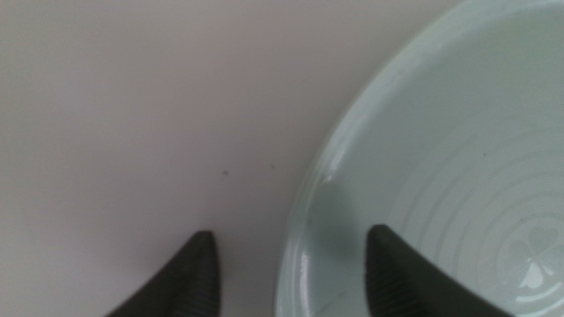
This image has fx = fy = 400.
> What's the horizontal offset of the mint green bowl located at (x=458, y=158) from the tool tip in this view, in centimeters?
Approximately 5.2 centimeters right.
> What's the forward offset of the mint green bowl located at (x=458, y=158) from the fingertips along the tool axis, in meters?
Around 0.019 meters forward.
